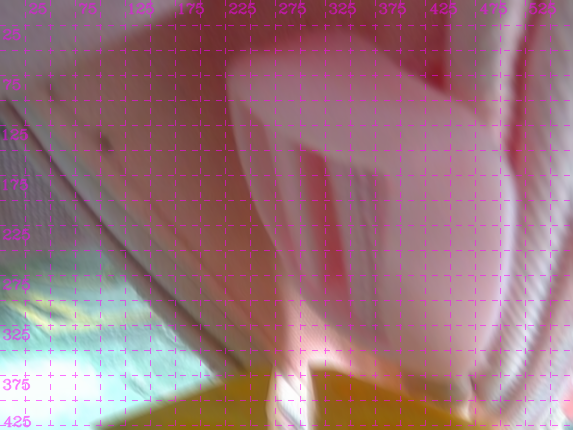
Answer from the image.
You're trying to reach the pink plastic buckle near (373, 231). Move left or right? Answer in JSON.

{"answer": "right"}

